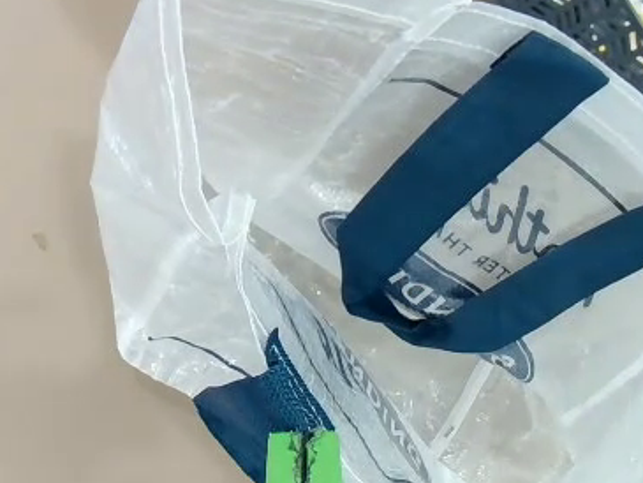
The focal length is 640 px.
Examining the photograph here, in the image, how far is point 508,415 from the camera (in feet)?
1.475

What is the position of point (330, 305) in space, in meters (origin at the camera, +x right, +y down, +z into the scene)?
(0.006, 0.042, 0.418)

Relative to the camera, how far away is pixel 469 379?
17.67 inches

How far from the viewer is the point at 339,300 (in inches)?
16.40

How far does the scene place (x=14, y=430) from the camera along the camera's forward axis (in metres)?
0.374

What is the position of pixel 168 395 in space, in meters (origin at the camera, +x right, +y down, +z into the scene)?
(-0.101, 0.101, 0.404)

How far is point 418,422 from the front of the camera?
0.438 meters

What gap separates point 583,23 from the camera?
418mm

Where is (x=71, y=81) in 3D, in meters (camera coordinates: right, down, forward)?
(-0.164, -0.109, 0.395)

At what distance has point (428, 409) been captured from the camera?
44.1 cm

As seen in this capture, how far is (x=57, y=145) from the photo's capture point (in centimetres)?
39.1

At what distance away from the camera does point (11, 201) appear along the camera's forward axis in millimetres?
381
